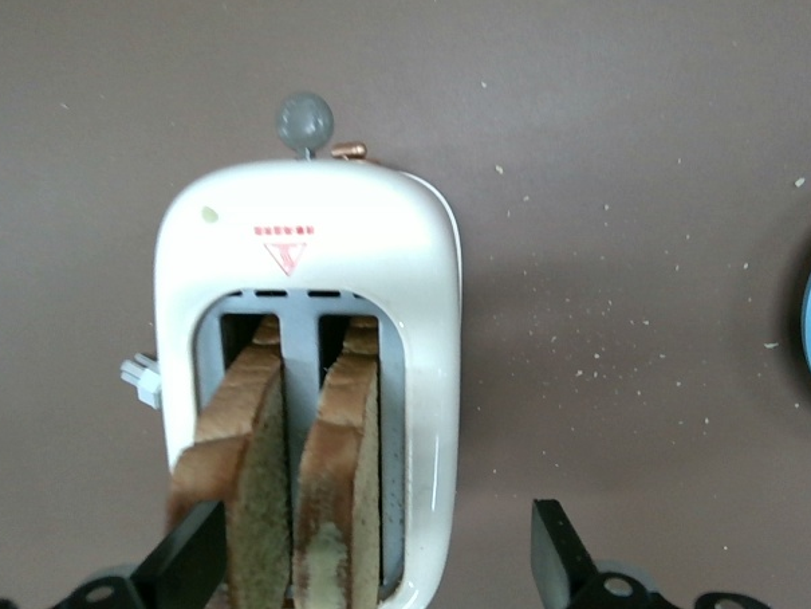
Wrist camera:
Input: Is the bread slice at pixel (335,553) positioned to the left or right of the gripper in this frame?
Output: left
